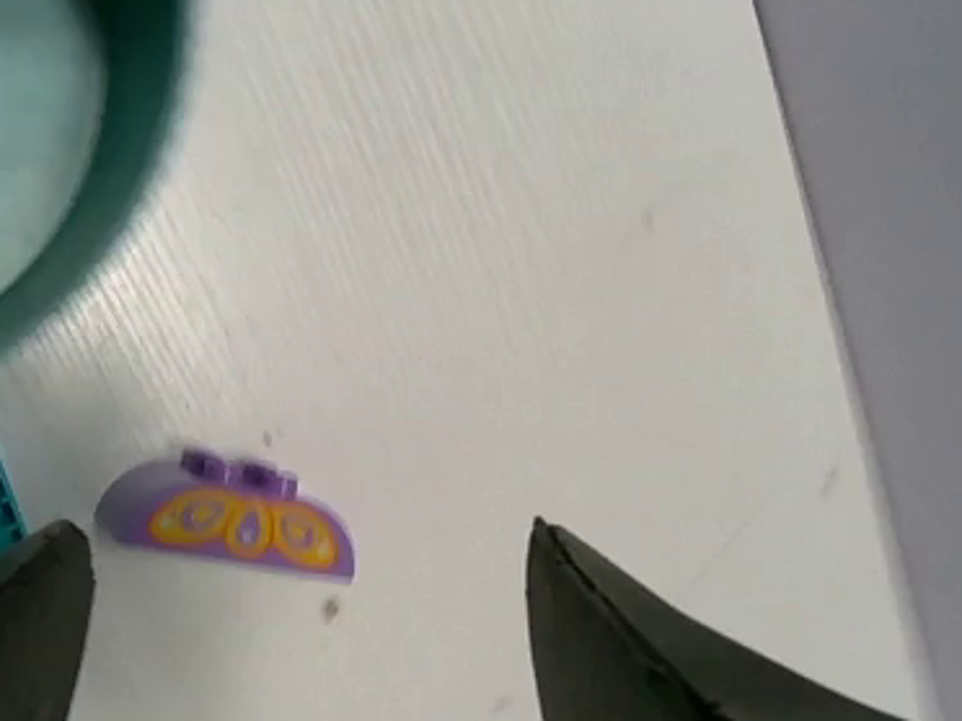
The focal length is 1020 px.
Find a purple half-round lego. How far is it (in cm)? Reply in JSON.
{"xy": [228, 518], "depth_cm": 28.1}
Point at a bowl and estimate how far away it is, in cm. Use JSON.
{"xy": [76, 262], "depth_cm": 17.2}
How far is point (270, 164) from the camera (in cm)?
27.5
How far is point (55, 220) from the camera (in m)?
0.202
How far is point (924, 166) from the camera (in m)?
0.318
